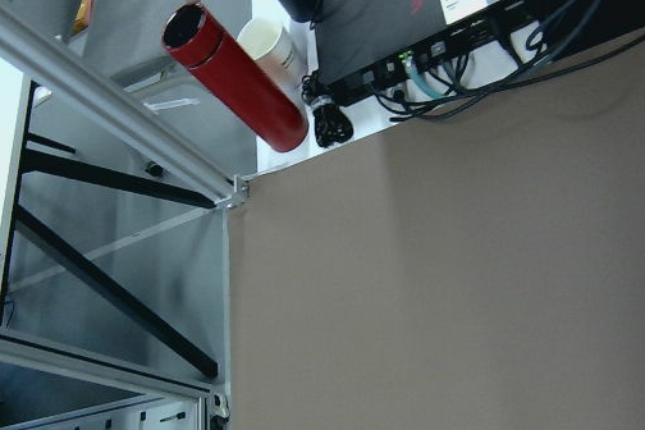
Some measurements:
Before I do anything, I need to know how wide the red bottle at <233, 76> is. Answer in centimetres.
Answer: Around 5.8 cm
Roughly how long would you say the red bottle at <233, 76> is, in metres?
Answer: Around 0.210 m
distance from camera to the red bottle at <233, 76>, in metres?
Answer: Around 0.652 m
